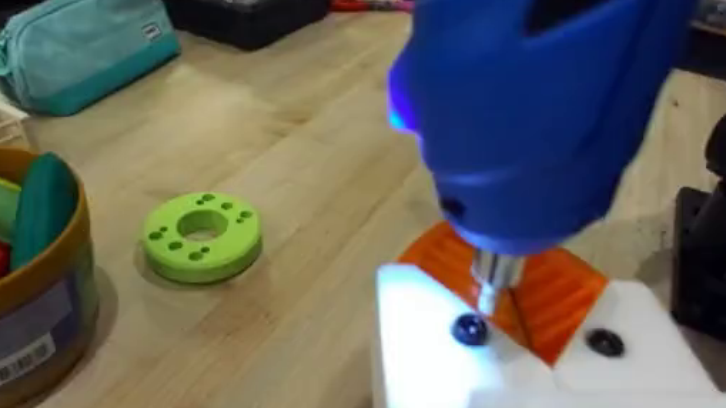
<question>What distance is there between the bucket near (3, 324) and the pouch near (80, 39)? In cm, please.</question>
<answer>I get 39.7 cm.</answer>
<question>Where along the depth axis is the spot at (166, 144), counting from the camera? In cm, please.</question>
<answer>The depth is 51.2 cm.</answer>
<question>How far is the pouch near (80, 39) from me, looking through this camera? In cm, please.</question>
<answer>Looks like 54.1 cm.</answer>
<question>What distance is the spot at (465, 161) from the camera at? In cm, please.</question>
<answer>It's about 12.3 cm away.</answer>
<question>Depth estimate for the bucket near (3, 324), please. In cm, please.</question>
<answer>It's roughly 24.3 cm from the lens.</answer>
<question>Measured from the camera, is the spot at (176, 214) farther than the spot at (334, 96)? Reply YES or NO.</question>
<answer>NO</answer>
